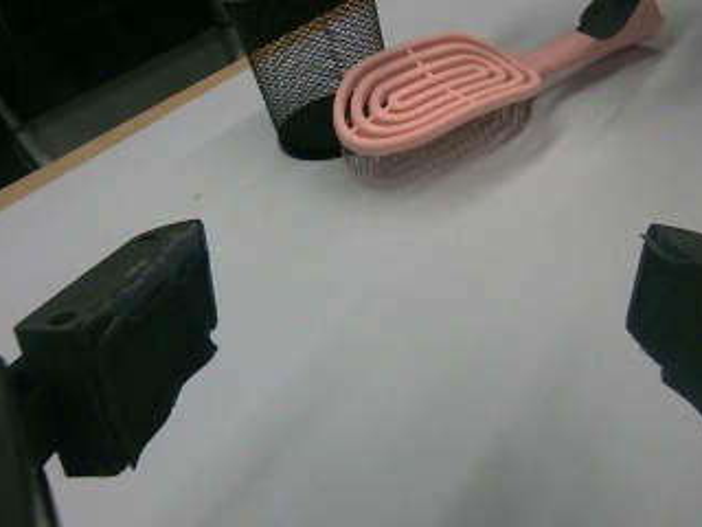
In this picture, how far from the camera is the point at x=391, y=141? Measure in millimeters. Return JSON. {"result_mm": 230}
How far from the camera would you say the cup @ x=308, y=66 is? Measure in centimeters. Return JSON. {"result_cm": 26.3}
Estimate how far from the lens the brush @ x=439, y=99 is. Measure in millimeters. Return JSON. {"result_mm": 242}
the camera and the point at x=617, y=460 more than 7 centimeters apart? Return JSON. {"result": true}
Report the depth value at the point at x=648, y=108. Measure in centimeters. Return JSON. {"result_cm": 25.4}
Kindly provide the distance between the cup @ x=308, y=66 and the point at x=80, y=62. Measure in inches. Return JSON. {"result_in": 61.8}
